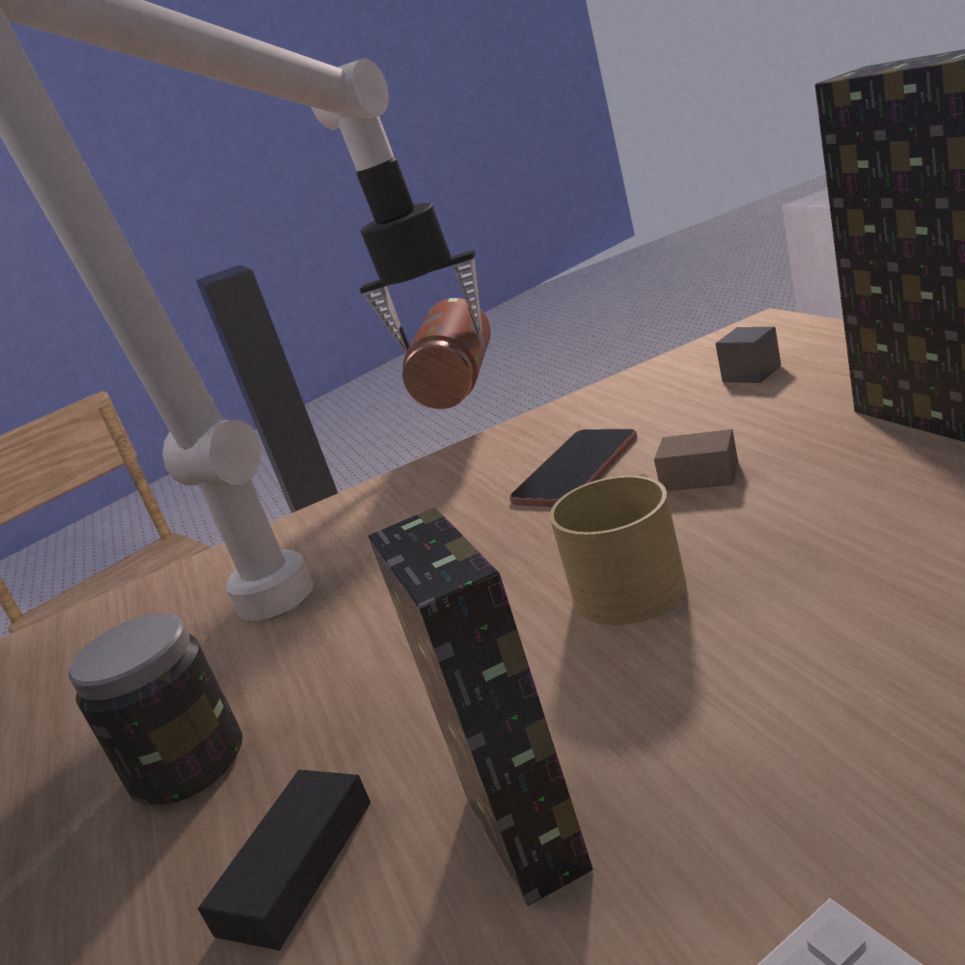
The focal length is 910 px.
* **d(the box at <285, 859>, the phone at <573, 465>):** 49.2 centimetres.
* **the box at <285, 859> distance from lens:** 48.9 centimetres.
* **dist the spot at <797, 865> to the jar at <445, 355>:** 64.7 centimetres.
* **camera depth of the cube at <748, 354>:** 95.3 centimetres.
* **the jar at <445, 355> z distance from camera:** 96.0 centimetres.
